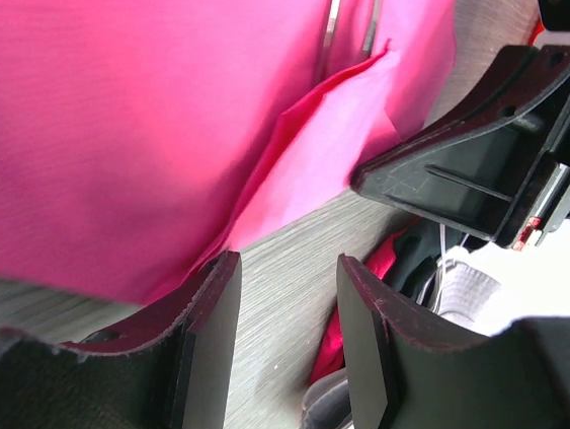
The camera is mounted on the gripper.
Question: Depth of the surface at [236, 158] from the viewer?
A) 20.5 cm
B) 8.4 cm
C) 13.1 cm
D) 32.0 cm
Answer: C

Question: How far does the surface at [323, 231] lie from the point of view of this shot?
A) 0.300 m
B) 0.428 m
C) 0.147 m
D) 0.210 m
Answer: D

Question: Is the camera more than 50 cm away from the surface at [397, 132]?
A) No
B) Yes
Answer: A

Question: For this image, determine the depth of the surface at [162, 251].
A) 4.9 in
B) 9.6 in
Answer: A

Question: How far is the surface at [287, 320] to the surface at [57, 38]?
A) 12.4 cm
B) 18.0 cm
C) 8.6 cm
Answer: B

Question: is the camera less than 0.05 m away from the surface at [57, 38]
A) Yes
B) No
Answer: B

